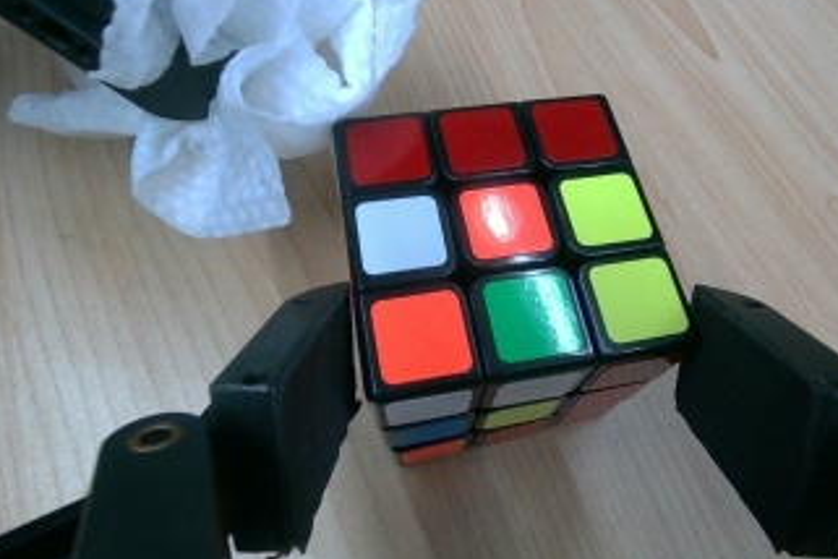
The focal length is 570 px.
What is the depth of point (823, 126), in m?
0.192
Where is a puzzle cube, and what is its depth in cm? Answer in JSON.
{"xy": [520, 309], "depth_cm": 8.1}
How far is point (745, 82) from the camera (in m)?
0.198
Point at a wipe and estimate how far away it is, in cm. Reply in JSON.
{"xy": [314, 43], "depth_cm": 10.5}
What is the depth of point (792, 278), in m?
0.166
